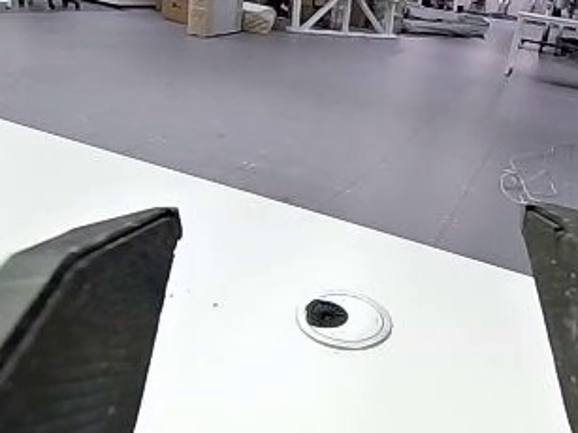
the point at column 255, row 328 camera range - 33.7 centimeters
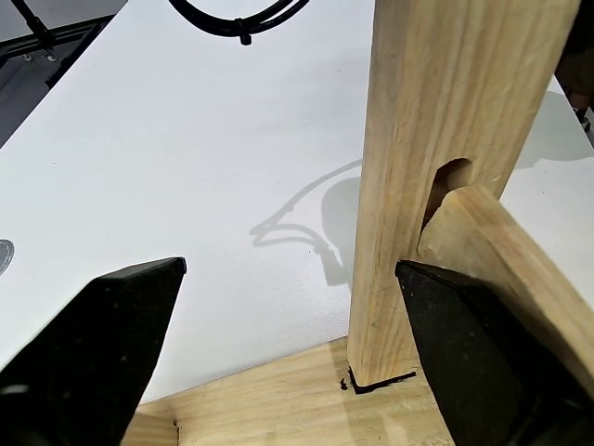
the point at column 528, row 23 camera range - 6.4 centimeters
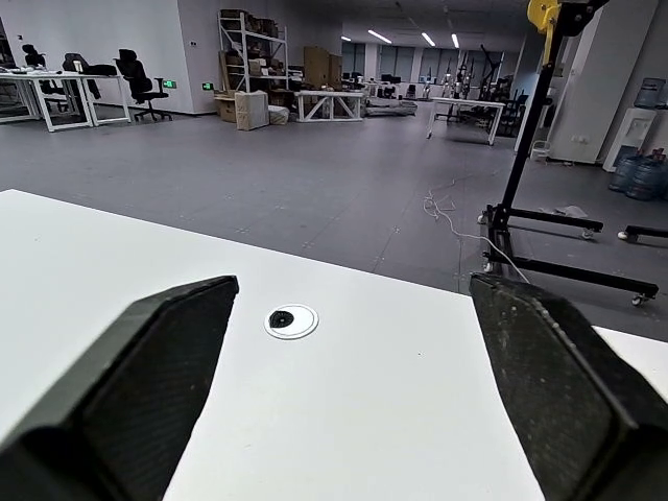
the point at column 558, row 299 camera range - 6.9 centimeters
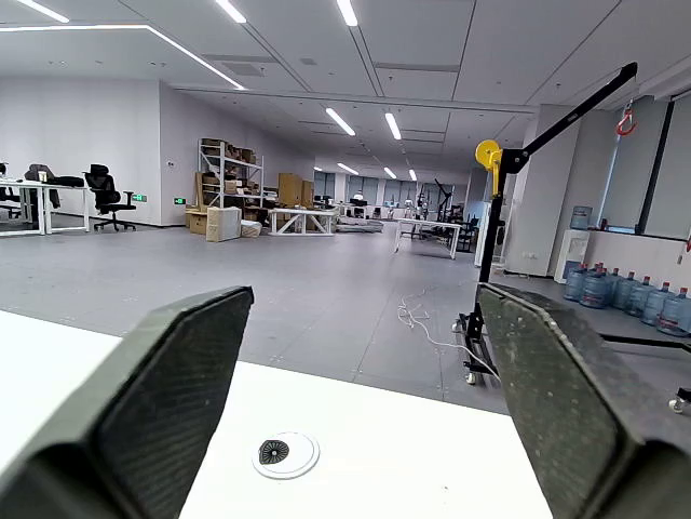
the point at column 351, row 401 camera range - 38.7 centimeters
